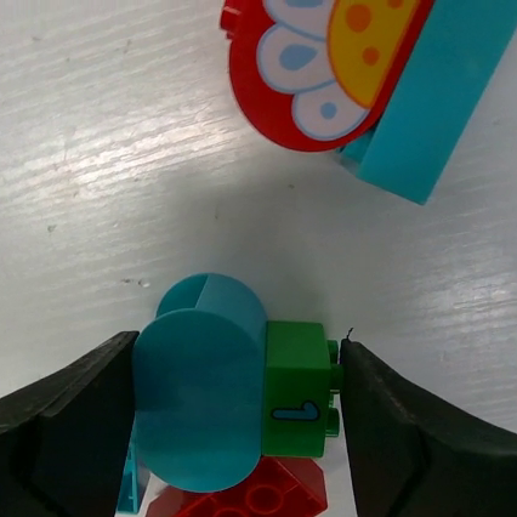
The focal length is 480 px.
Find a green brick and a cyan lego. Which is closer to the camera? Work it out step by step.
Green brick: pixel (302, 381), depth ≈ 13.7 cm
Cyan lego: pixel (402, 157), depth ≈ 11.4 cm
Comparison: 11.4 < 13.7
Closer to the camera: cyan lego
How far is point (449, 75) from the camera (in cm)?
10.7
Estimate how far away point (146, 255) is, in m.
0.16
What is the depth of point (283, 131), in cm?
11.3
